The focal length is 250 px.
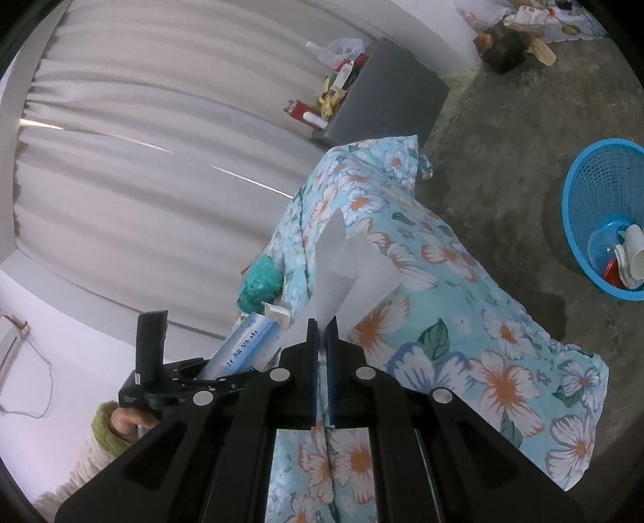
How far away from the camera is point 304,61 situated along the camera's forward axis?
0.906 meters

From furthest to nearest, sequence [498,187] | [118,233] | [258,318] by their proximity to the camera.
[118,233] → [498,187] → [258,318]

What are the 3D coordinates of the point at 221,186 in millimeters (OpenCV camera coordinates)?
(-461, -375, 1046)

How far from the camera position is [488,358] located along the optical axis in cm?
12.2

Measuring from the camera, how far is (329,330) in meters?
0.113

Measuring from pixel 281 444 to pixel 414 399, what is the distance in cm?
22.4

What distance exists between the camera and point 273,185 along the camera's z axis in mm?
1103

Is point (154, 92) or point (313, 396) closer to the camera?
point (313, 396)

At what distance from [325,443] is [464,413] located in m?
0.151

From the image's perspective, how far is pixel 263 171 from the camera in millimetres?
1062

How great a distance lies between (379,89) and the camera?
76.1 cm

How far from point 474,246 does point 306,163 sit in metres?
0.816

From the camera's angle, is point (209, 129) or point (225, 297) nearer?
point (209, 129)

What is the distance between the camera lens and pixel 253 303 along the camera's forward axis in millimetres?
372

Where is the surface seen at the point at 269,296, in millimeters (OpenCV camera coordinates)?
(-78, 45, 369)

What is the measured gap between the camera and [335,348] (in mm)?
97

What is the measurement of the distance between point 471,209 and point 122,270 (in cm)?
171.8

